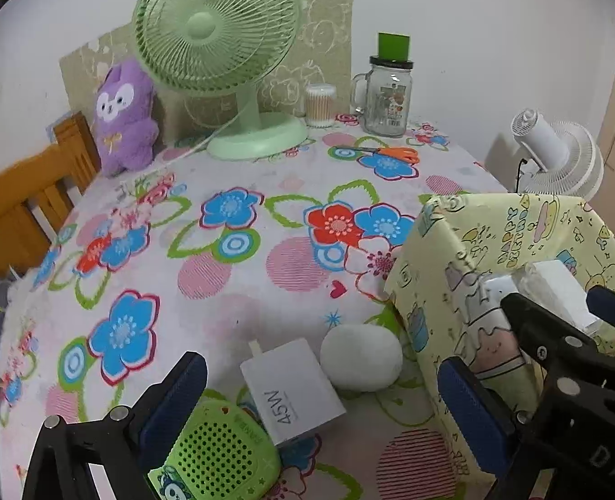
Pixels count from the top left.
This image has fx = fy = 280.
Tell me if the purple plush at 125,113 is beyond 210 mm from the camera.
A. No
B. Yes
B
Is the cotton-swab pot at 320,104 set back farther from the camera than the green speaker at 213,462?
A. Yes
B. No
A
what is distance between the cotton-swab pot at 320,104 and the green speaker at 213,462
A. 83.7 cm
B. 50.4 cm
B
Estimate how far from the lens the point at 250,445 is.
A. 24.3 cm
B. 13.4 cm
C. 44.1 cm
B
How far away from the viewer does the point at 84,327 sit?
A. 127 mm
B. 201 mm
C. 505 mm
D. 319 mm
B
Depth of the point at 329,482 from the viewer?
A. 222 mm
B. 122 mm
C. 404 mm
B
